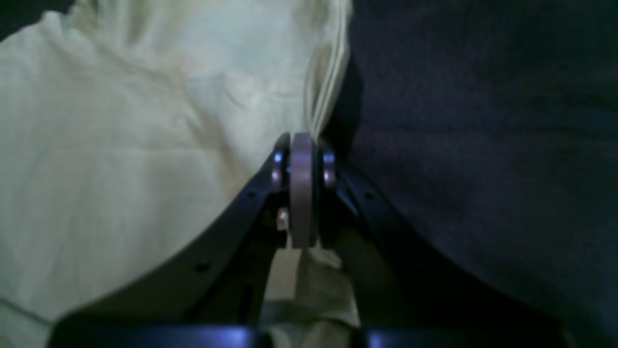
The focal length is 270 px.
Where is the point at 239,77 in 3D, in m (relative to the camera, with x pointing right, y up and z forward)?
(-0.041, 0.057, 0.155)

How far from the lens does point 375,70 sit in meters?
0.156

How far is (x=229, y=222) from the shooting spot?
0.237ft

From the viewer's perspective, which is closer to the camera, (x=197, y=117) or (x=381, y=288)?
(x=381, y=288)

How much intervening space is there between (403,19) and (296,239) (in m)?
0.138

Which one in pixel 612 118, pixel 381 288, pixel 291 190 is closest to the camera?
pixel 381 288

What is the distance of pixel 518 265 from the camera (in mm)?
141

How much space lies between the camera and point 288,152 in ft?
0.339

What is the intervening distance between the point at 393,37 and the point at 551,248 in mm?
142

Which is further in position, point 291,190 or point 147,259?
point 147,259

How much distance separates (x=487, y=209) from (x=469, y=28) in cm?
10.0

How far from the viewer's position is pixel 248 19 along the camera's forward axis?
0.157m

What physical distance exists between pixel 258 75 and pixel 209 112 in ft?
0.121

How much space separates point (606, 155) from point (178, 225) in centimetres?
23.6

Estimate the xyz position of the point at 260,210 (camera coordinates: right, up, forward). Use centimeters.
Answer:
(-1.4, -1.1, 7.7)

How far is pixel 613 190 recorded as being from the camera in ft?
0.431

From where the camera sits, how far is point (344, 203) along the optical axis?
84 mm

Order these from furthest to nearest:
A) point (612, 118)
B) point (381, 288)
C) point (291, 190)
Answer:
point (612, 118)
point (291, 190)
point (381, 288)

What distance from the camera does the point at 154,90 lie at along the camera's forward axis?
0.556ft

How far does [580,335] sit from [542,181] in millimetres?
82

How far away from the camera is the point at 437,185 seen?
150 mm

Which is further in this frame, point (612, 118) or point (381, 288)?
point (612, 118)

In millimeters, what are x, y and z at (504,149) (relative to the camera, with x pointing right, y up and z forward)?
(106, 13, 142)
